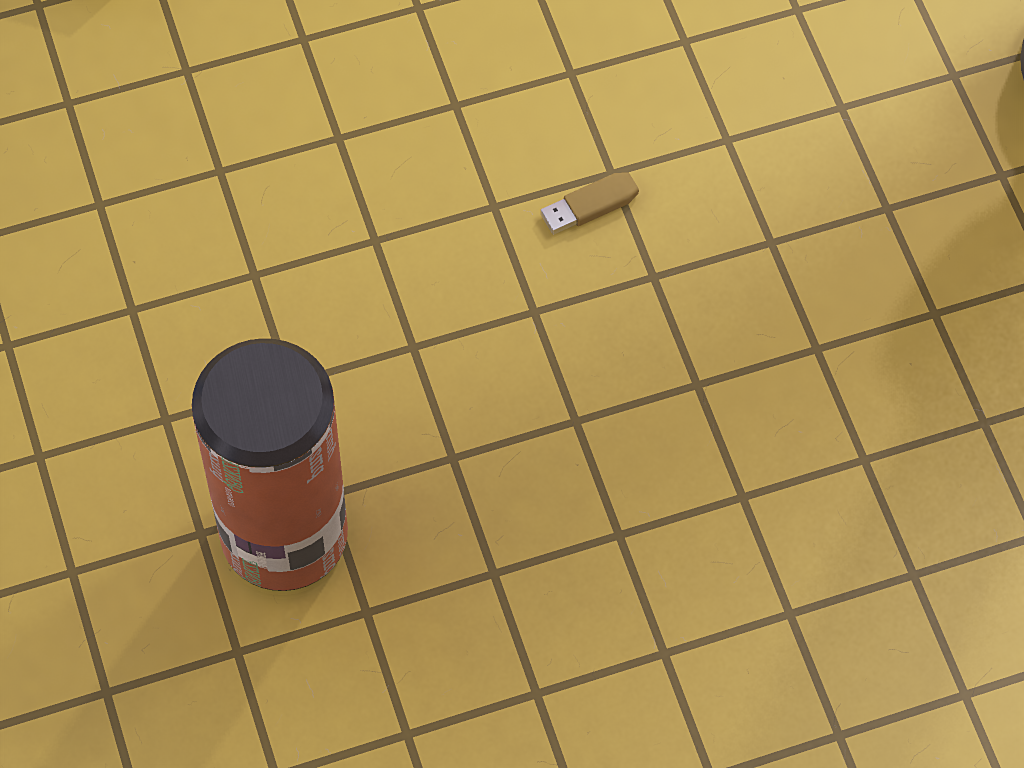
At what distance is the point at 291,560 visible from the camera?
3.520ft

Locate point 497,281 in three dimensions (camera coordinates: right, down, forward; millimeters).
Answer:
(-6, -45, 1170)

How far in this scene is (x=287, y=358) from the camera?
1003 mm

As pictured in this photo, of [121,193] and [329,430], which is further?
[121,193]

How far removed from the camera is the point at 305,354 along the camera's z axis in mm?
1006

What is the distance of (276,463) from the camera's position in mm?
988

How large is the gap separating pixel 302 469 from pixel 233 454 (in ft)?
0.094

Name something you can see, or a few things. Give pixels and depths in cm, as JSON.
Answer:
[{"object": "can", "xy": [272, 462], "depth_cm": 98.8}]

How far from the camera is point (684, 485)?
3.704 feet

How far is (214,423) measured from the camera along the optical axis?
991 mm

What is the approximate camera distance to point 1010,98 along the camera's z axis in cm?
121.5

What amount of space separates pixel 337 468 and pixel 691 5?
321 mm

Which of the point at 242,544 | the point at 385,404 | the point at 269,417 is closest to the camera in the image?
the point at 269,417

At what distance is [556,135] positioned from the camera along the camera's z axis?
1203 mm

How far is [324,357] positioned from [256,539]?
125mm

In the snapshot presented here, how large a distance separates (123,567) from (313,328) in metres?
0.135

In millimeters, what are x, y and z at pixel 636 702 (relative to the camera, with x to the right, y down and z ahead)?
(51, 129, 1087)
